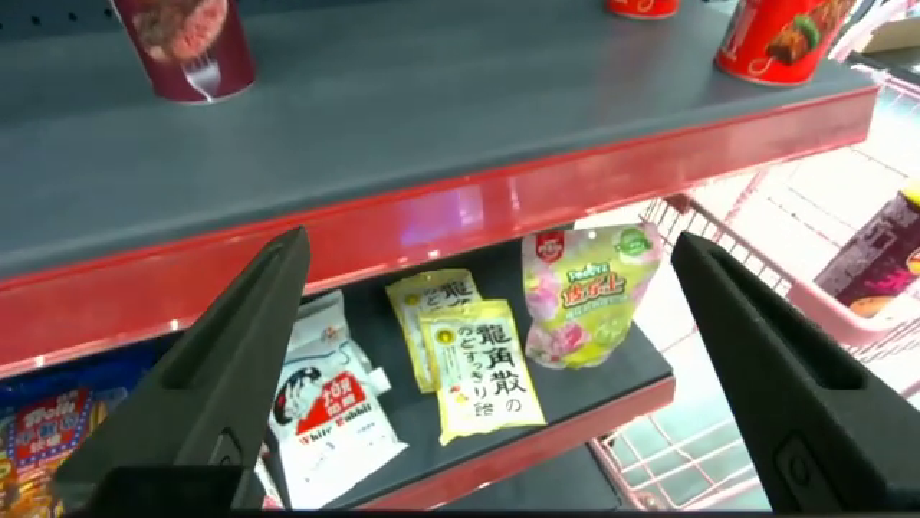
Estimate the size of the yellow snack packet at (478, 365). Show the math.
Real size ≈ 17.6 cm
Endpoints: (467, 305), (492, 431)
Size in pixels = √((492 - 467)² + (431 - 305)²) = 128 px
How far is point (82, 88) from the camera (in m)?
0.317
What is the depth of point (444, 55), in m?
0.354
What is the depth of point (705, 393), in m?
1.189
